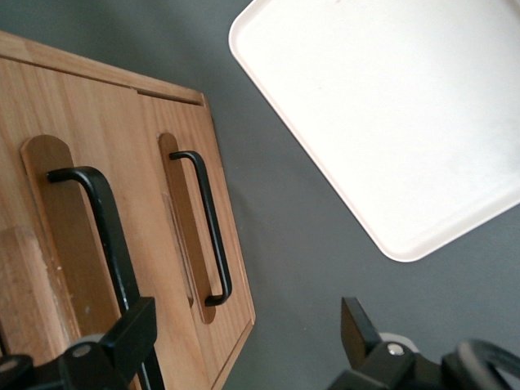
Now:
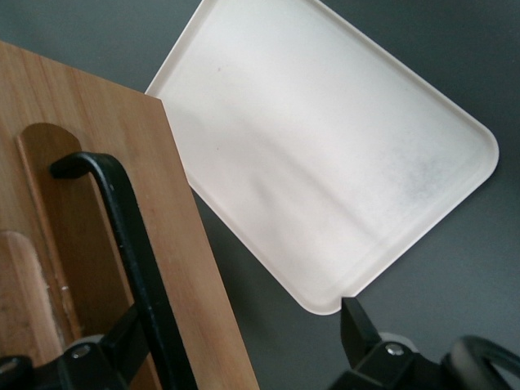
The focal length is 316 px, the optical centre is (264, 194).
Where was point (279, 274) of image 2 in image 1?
[362, 220]
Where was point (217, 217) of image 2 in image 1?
[305, 158]
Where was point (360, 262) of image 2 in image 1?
[446, 218]
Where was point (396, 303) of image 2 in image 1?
[469, 258]
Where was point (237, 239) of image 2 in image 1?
[323, 182]
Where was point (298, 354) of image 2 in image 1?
[363, 293]
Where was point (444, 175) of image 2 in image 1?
out of view
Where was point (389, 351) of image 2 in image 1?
on the gripper
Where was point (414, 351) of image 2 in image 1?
on the gripper
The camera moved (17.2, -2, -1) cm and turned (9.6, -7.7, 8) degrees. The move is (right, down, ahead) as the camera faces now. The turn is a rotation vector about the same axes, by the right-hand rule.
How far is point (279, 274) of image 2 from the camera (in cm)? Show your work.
In image 1: (362, 220)
Lens distortion: small
Corrected for the turn = (362, 220) rotated by (-9.6, 7.7, -8) degrees = (421, 259)
Parallax in x = 421 - 279 = 142 px
Pixels from centre = 421 - 264 = 157 px
Depth = (focal length * move right - pixels from centre * move ahead) / parallax = (316 * 17.2 - 157 * (-1)) / 142 = (5435.2 - (-157)) / 142 = 5592.2 / 142 = 39.4 cm
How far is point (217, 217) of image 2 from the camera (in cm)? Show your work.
In image 1: (305, 158)
Lens distortion: small
Corrected for the turn = (305, 158) rotated by (-9.6, 7.7, -8) degrees = (347, 202)
Parallax in x = 347 - 217 = 130 px
Pixels from centre = 347 - 264 = 83 px
Depth = (focal length * move right - pixels from centre * move ahead) / parallax = (316 * 17.2 - 83 * (-1)) / 130 = (5435.2 - (-83)) / 130 = 5518.2 / 130 = 42.4 cm
